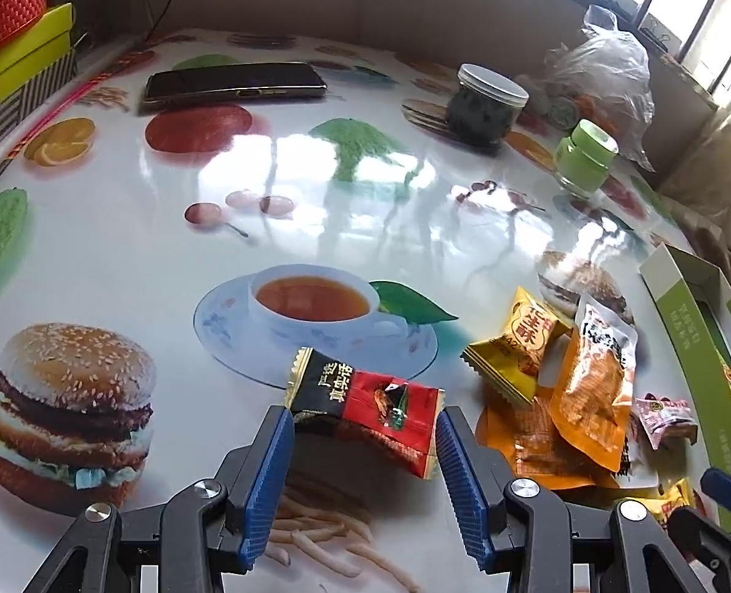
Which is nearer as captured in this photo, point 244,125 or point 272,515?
point 272,515

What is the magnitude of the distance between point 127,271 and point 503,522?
18.3 cm

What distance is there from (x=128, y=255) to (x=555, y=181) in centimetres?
35.5

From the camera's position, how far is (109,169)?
0.20 meters

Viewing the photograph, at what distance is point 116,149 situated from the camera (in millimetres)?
211

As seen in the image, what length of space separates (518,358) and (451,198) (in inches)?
5.29

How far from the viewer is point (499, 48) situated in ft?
1.55

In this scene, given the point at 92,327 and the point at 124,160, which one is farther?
the point at 124,160

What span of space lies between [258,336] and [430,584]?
123 millimetres

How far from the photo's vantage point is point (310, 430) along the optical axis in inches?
5.26

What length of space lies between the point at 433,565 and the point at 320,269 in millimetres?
143

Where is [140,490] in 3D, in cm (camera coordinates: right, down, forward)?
(-8.2, 6.9, 10.7)

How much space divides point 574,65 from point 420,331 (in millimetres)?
466

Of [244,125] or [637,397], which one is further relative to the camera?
[244,125]

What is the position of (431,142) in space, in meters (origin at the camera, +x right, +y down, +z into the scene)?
(0.055, -0.130, 0.298)

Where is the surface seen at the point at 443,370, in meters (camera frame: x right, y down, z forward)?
(0.035, 0.033, 0.168)

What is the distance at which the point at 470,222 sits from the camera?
0.24 m

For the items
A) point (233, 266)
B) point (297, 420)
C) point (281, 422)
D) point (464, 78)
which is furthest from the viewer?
point (464, 78)

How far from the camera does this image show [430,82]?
1.343ft

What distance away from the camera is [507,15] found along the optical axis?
17.04 inches

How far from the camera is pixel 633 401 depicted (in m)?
0.18

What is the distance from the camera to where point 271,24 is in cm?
42.9

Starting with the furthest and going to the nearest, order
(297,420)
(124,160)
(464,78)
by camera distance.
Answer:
(464,78), (124,160), (297,420)
